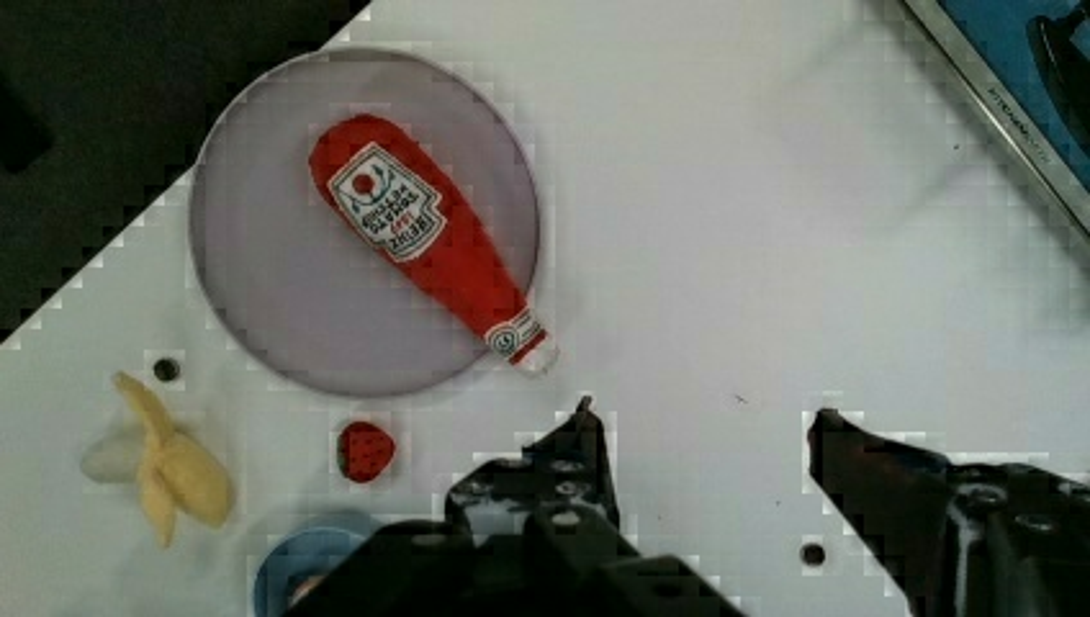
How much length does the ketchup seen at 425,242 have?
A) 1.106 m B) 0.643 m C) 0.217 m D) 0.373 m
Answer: C
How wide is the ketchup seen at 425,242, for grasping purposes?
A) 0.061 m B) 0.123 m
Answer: A
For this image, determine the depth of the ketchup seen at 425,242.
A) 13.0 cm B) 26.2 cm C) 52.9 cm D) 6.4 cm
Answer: C
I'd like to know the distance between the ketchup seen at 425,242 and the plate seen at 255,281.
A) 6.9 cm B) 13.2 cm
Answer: B
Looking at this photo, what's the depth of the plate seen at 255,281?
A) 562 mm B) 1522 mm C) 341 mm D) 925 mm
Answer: A
